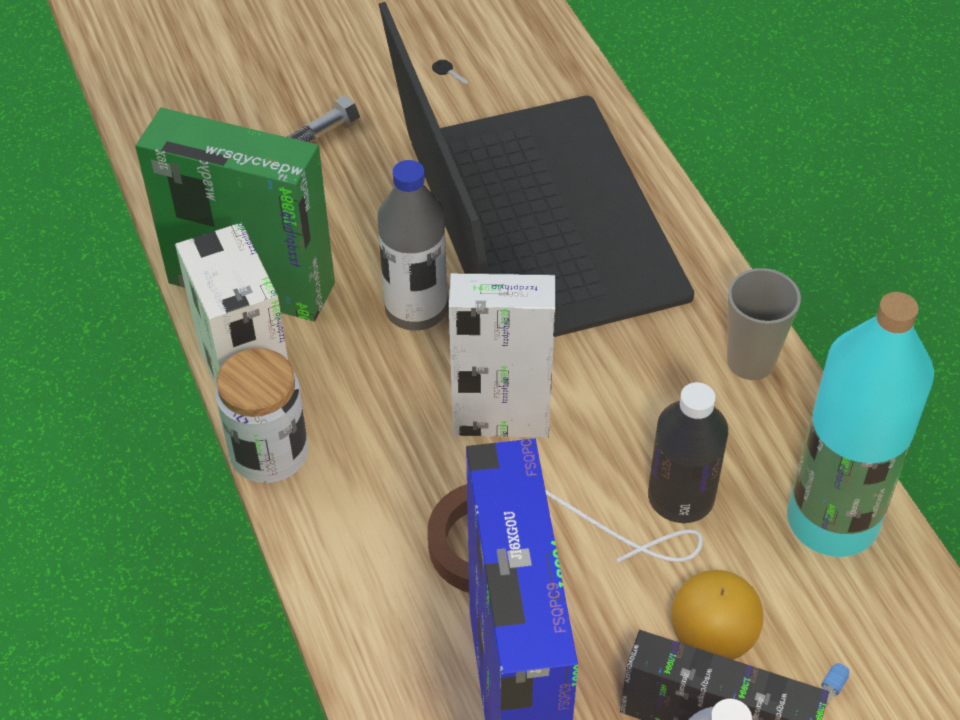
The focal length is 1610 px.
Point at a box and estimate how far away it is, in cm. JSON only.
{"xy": [229, 296], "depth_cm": 148.0}
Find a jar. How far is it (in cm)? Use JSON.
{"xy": [262, 415], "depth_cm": 146.6}
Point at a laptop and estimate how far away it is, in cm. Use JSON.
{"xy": [544, 203], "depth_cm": 176.1}
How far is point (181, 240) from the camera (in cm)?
164.2
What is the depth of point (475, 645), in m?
1.421
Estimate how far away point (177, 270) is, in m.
1.685
